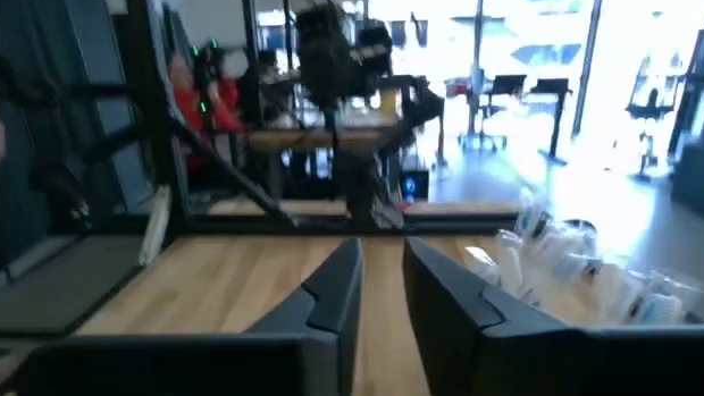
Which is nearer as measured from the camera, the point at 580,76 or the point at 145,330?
the point at 145,330

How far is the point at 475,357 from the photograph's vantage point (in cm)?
6.4

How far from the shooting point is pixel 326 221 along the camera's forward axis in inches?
28.82

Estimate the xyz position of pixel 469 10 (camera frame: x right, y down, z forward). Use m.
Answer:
(1.270, -2.023, 3.948)

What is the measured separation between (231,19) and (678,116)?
13.340 feet

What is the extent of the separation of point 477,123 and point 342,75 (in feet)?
12.214

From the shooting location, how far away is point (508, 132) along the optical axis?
3.983 metres

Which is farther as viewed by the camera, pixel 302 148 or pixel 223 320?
pixel 302 148

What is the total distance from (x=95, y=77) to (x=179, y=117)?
2930 mm

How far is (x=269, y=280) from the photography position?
0.577 meters

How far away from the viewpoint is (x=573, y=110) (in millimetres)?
3910

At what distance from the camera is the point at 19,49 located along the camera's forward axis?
2.339 meters

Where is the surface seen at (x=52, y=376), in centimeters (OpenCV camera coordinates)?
(-2.8, 1.7, 3.5)

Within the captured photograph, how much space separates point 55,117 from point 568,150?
4569 mm

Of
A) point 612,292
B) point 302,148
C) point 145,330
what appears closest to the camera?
point 612,292

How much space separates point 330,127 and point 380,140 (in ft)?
3.453

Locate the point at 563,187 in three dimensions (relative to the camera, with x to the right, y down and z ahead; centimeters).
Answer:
(181.1, -8.8, 313.9)

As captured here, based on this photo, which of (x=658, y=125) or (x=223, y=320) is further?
(x=658, y=125)

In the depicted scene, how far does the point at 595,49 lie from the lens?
3792mm

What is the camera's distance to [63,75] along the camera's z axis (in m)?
2.633

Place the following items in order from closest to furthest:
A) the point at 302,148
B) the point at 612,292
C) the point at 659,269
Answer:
the point at 612,292, the point at 302,148, the point at 659,269

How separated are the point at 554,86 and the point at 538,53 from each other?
0.533m

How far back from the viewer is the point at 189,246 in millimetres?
691
